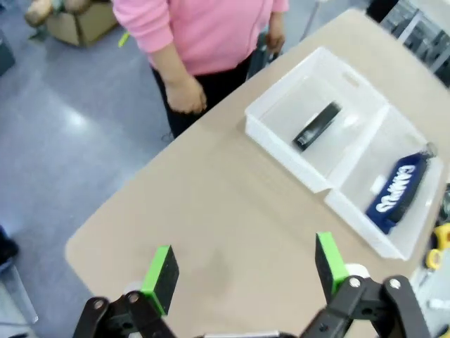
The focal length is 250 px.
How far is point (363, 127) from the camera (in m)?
0.556
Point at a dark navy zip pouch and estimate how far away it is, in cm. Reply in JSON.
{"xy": [395, 191], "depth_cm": 47.5}
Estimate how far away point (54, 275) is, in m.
1.137
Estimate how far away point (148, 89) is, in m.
1.619
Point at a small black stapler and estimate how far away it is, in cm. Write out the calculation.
Position in the image: (316, 127)
Opposite edges: (311, 119), (324, 131)
Size in pixels = √((324 - 311)² + (131 - 119)²) = 18 px
Physical size ≈ 3.5 cm
Distance from the camera = focal length · physical size / size in pixels = 250 · 3.5 / 18 = 48.6 cm
